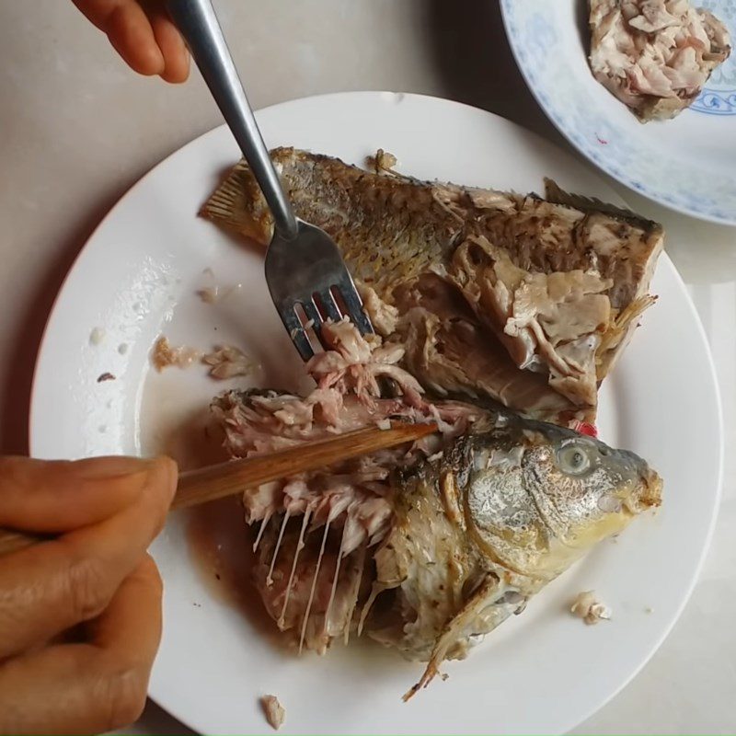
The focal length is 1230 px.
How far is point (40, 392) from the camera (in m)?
0.484
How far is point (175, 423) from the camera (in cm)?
50.6
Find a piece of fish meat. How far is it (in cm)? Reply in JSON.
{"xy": [475, 277], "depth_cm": 48.9}
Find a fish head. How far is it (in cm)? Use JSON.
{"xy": [548, 495], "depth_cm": 45.0}
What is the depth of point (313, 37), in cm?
57.9
